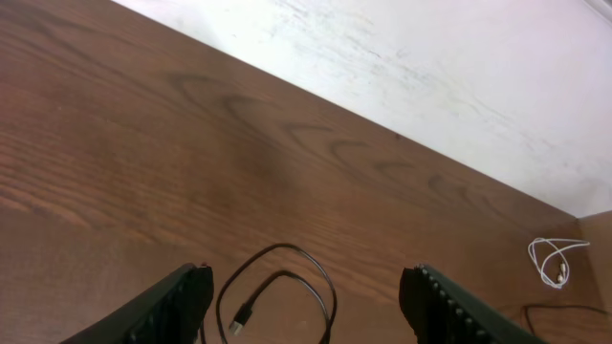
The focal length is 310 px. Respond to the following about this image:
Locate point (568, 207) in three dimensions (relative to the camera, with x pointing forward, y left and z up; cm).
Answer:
(84.1, -71.1, -9.7)

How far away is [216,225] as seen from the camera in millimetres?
427

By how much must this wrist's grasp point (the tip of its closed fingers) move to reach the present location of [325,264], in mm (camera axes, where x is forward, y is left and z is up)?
(380, -27, -107)

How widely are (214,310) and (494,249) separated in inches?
23.12

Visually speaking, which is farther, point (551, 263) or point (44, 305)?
point (551, 263)

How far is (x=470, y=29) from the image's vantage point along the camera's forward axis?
18.01 inches

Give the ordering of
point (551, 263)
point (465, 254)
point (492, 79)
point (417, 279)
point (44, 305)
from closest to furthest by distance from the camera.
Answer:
point (417, 279) → point (44, 305) → point (492, 79) → point (465, 254) → point (551, 263)

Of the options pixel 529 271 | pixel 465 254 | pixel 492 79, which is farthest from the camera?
pixel 529 271

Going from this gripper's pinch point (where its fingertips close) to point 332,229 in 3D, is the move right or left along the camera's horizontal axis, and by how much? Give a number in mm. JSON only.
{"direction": "right", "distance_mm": 39}

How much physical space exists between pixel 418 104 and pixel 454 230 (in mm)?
267

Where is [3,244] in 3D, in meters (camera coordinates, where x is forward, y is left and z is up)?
(0.322, 0.319, -0.075)

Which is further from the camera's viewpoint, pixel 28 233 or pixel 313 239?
pixel 313 239

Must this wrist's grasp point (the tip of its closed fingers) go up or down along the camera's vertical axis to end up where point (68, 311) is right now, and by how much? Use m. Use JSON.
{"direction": "down", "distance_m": 0.113}

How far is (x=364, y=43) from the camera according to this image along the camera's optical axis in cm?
50.1

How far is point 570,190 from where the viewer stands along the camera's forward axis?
77.0 cm

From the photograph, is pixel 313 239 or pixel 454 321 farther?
pixel 313 239

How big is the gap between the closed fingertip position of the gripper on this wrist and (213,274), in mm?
342

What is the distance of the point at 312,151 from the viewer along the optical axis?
1.808ft

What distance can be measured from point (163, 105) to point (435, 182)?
1.782 ft

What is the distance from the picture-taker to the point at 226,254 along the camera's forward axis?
0.416 meters

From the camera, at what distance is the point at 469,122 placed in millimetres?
618

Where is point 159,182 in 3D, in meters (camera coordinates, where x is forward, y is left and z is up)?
(0.415, 0.200, -0.014)

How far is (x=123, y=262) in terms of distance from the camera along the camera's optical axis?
0.361 meters

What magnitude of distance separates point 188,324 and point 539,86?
0.642 m

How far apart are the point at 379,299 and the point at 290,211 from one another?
0.198 metres

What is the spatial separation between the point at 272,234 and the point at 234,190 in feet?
0.278

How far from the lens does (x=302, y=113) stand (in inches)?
22.73
